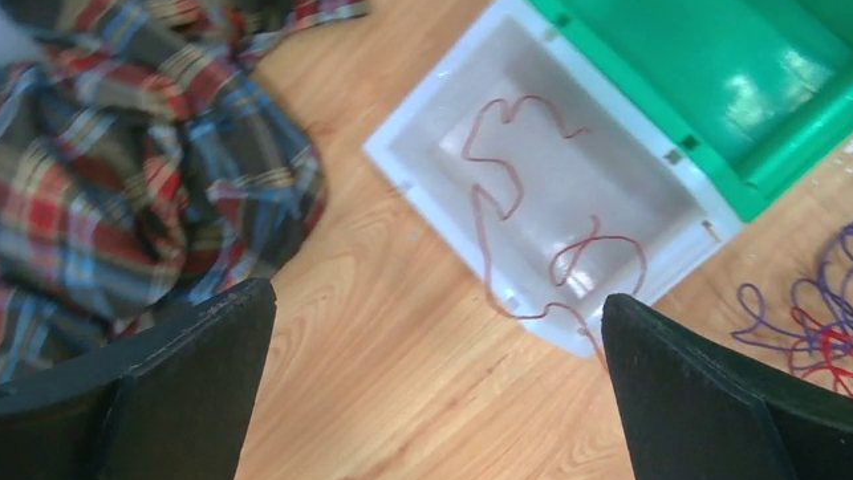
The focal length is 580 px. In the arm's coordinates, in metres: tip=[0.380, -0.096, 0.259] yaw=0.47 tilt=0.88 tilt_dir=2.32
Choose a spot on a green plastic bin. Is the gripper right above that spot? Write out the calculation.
Green plastic bin: pixel (743, 8)
Going straight down, the gripper lands at: (557, 244)
Gap right in the picture ≈ 0.106 m
Gap up in the picture ≈ 0.143 m
Picture right, in the arm's axes = (cos(yaw), sin(yaw)) = (cos(0.47), sin(0.47)) = (0.892, 0.453)
Picture up, in the arm's axes = (-sin(yaw), cos(yaw)) = (-0.453, 0.892)
Move = gap right × picture right + gap up × picture up = 0.106 × (0.892, 0.453) + 0.143 × (-0.453, 0.892) = (0.030, 0.176) m
Goal = tip + move = (0.380, -0.096) + (0.030, 0.176) = (0.410, 0.080) m
Distance to move = √(0.030² + 0.176²) = 0.179 m
Lined up (within 0.02 m)? 0.179 ≥ 0.02, so no
